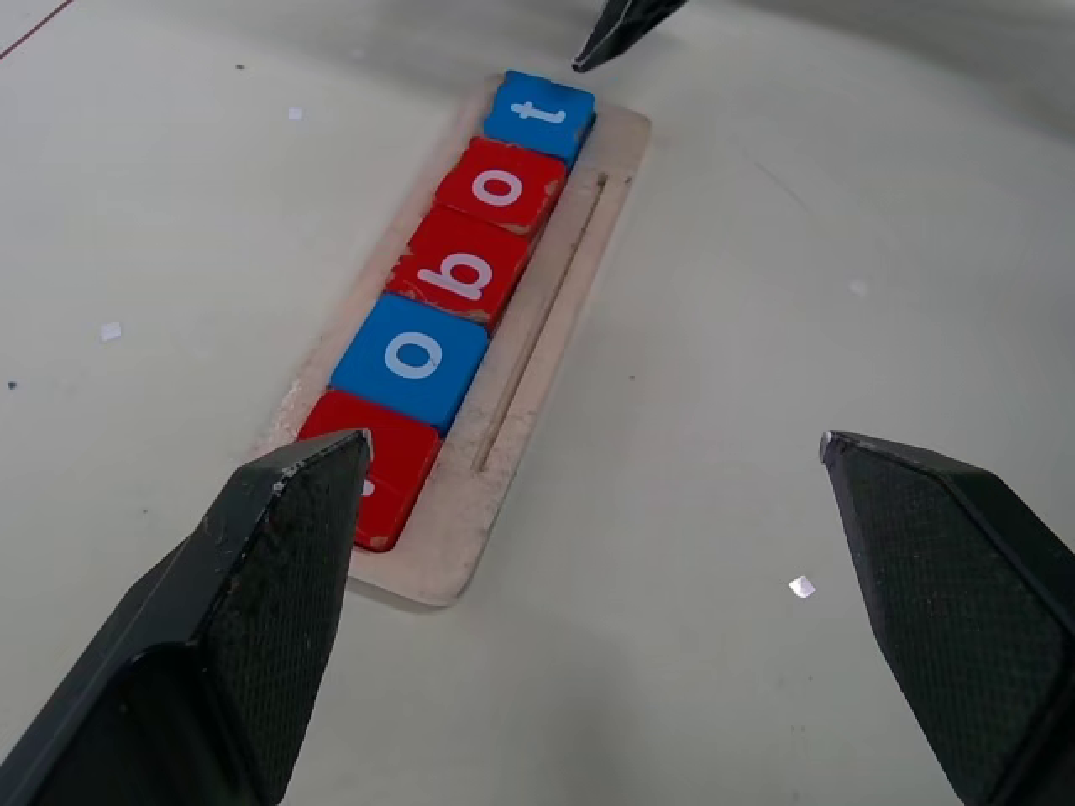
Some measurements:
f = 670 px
The blue block at pixel (412, 360) is roughly 3.2 cm across.
